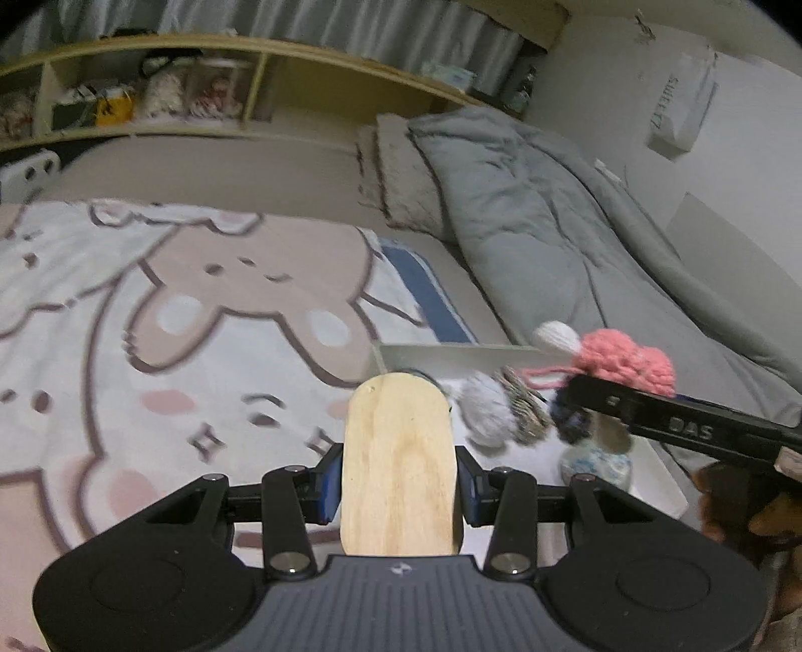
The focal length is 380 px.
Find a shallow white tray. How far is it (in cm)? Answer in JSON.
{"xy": [449, 363], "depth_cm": 40.3}
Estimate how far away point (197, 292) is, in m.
0.377
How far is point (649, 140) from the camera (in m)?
0.800
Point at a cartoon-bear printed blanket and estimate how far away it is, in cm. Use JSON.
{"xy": [171, 345], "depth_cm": 31.3}
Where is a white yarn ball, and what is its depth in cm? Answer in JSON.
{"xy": [491, 424], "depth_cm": 34.1}
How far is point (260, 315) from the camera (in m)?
0.390
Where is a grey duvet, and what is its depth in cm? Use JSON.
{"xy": [555, 240], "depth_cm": 64.8}
